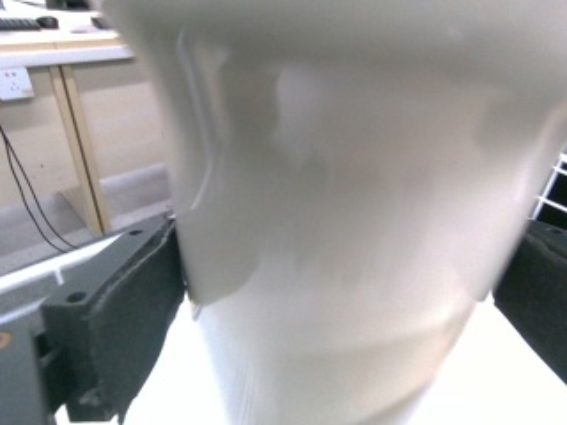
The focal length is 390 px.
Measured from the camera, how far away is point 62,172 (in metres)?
1.422

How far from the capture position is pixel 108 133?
1.475m

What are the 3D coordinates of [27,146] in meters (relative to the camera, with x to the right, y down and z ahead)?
(-0.839, -0.218, 1.295)

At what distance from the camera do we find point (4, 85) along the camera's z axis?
3.829 feet

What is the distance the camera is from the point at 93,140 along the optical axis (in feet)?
4.743

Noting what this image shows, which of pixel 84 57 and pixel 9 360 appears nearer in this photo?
pixel 9 360

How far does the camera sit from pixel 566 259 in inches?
2.86

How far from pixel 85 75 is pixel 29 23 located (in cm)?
24.3

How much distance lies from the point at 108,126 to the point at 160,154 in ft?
0.879

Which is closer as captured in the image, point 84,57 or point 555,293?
point 555,293

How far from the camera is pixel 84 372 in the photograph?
67mm

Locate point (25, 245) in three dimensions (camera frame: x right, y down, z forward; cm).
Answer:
(-97.0, 12.4, 148.8)

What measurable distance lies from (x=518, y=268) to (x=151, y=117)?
165.0 cm

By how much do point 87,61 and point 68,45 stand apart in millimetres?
70

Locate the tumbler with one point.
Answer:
(351, 220)

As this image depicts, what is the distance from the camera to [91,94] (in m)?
1.362

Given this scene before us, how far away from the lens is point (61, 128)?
4.412 feet
